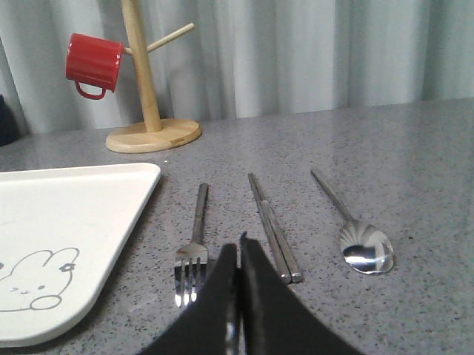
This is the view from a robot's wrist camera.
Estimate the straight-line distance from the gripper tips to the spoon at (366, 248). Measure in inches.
6.9 inches.

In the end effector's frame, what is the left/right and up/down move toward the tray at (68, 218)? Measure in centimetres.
16.6 centimetres to the left, then 9.9 centimetres down.

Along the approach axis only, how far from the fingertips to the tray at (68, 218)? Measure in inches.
8.6 inches.

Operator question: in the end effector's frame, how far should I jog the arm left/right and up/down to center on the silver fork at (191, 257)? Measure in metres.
0.035 metres to the left, then 0.081 metres down.

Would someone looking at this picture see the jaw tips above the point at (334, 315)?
Yes.

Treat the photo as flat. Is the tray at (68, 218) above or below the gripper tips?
Above.

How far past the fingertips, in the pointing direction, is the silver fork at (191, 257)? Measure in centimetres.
12.6 centimetres.

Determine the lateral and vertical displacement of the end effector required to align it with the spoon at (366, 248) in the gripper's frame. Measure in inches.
3.6 inches to the right, then 3.0 inches down.

